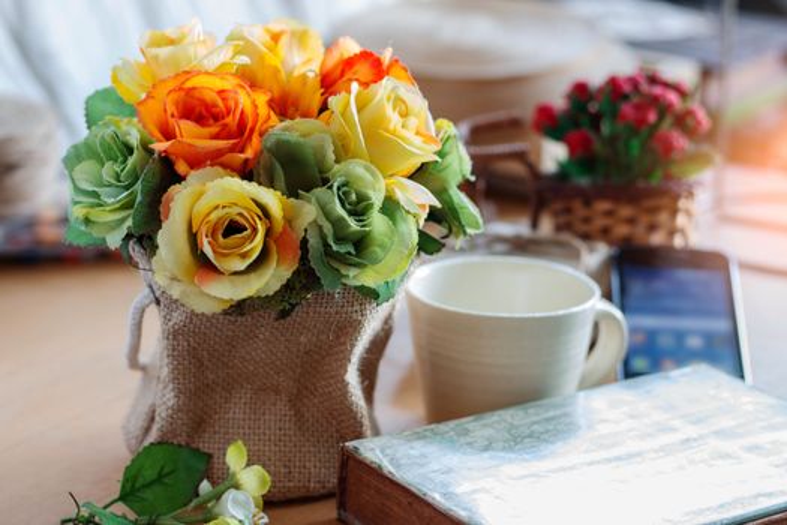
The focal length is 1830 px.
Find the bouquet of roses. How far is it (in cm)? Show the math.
Location: (266, 168)
Opposite edges: (68, 150), (469, 177)
Size in pixels = √((469 − 68)² + (177 − 150)²) = 402 px
True size ≈ 17.3 cm
Depth = focal length × true size / size in pixels = 1830 × 17.3 / 402 = 78.8 cm
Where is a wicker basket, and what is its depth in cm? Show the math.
Location: (582, 200)
Opposite edges: (459, 128), (693, 239)
Size in pixels = √((693 − 459)² + (239 − 128)²) = 259 px
True size ≈ 15.6 cm
Depth = focal length × true size / size in pixels = 1830 × 15.6 / 259 = 110.2 cm
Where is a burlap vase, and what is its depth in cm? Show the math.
Location: (261, 384)
Opposite edges: (141, 381), (372, 387)
Size in pixels = √((372 − 141)² + (387 − 381)²) = 231 px
True size ≈ 10.4 cm
Depth = focal length × true size / size in pixels = 1830 × 10.4 / 231 = 82.4 cm
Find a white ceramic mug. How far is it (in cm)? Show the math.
Location: (507, 332)
Opposite edges: (412, 335), (625, 330)
Size in pixels = √((625 − 412)² + (335 − 330)²) = 213 px
True size ≈ 10.2 cm
Depth = focal length × true size / size in pixels = 1830 × 10.2 / 213 = 87.6 cm
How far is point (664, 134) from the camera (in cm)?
107.6
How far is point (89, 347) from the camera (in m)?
1.020
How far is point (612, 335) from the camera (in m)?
0.916
